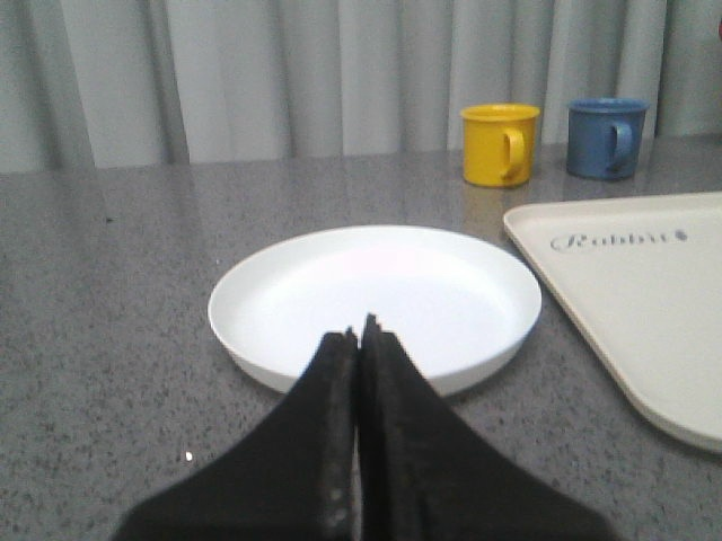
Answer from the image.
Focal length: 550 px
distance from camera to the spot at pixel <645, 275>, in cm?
35.3 cm
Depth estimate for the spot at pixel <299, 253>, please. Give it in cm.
39.5 cm
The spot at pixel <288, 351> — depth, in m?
0.297 m
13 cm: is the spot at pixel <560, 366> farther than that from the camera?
yep
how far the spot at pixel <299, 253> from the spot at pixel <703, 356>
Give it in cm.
24.9 cm
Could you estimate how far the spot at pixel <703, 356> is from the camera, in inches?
10.7 in
